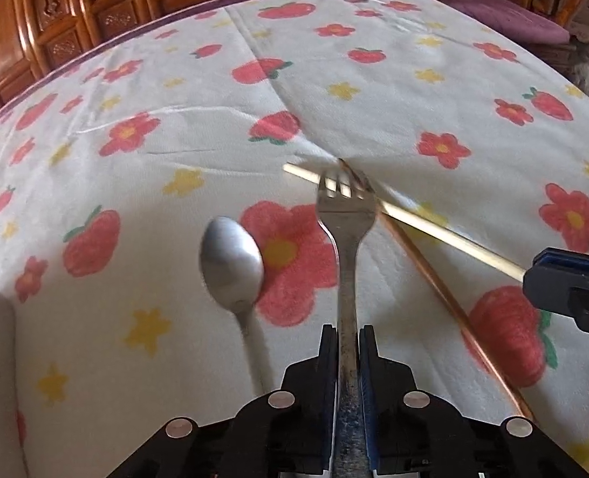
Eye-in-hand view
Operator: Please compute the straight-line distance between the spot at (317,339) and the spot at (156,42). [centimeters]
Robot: 44.4cm
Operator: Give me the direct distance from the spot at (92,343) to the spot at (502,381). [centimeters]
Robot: 19.8cm
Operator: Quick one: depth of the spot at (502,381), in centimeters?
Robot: 11.1cm
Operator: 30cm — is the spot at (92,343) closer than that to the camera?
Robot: yes
